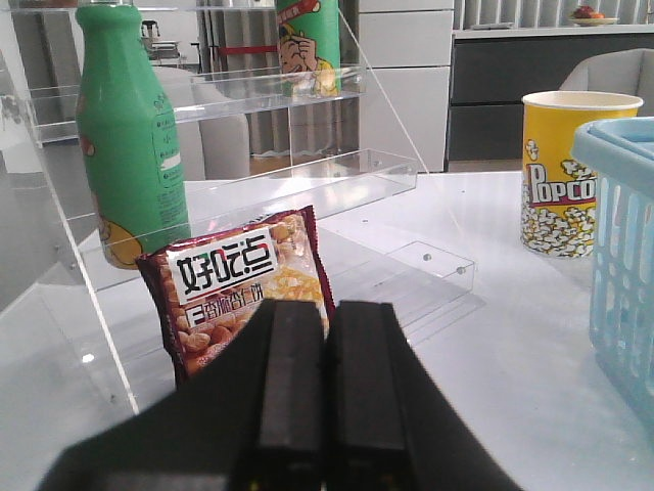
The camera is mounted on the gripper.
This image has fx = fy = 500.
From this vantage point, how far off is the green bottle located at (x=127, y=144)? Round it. That's 0.34m.
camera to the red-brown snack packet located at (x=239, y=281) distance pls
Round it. Somewhere near 0.36m.
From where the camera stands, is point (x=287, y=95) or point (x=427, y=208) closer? It's point (x=287, y=95).
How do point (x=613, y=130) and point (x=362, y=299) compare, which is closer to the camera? I'd say point (x=613, y=130).
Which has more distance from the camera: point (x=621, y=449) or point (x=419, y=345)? The more distant is point (x=419, y=345).
